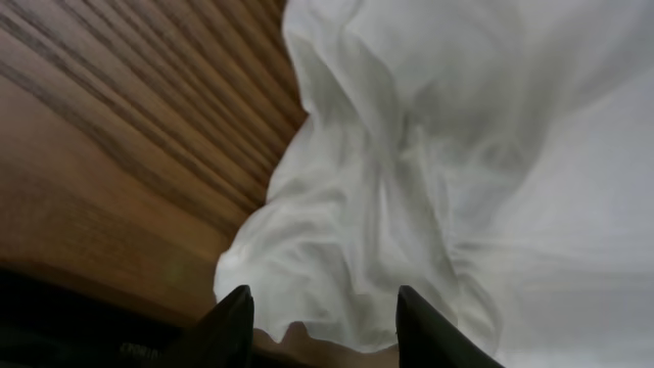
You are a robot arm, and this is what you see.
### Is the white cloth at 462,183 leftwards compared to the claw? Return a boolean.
false

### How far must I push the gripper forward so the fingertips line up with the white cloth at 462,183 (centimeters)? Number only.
7.1

